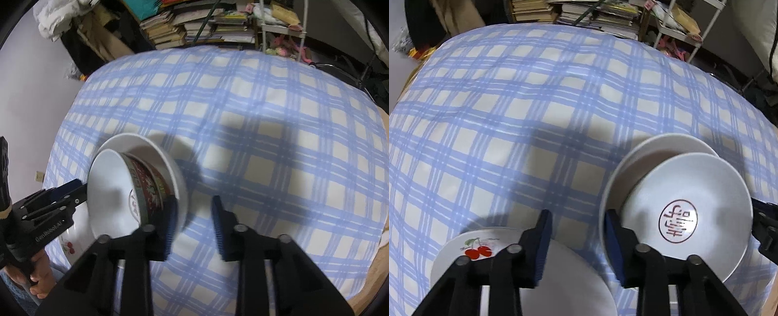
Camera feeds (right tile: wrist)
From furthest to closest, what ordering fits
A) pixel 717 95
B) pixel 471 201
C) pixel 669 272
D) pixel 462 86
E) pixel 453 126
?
pixel 717 95, pixel 462 86, pixel 453 126, pixel 471 201, pixel 669 272

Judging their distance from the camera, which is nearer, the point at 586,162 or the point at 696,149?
the point at 696,149

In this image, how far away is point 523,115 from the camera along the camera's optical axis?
191 millimetres

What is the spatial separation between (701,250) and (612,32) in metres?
0.955

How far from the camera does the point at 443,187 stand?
159 mm

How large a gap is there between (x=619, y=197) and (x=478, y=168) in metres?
0.146

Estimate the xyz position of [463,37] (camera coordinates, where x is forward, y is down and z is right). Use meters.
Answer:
(0.269, -0.282, -0.268)

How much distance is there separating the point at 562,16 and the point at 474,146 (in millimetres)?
875

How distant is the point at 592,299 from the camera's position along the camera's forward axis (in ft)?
0.396

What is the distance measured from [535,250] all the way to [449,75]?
315 mm

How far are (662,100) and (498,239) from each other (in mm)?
244

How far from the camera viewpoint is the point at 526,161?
0.172 meters

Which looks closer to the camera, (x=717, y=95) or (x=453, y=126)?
(x=453, y=126)

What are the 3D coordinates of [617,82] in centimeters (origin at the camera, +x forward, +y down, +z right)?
(22.0, -10.1, 4.6)

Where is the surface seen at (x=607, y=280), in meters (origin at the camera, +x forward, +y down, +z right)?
(0.144, 0.119, 0.025)

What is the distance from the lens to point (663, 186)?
126 mm

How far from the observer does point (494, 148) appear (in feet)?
0.578

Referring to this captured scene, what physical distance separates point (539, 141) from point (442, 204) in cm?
13.7

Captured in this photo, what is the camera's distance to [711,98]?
23.3 centimetres

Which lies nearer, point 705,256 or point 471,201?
point 705,256

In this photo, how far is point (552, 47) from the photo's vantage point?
238 millimetres

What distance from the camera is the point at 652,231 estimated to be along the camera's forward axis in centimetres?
13.1

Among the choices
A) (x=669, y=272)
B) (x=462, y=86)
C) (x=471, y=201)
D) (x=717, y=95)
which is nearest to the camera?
(x=669, y=272)
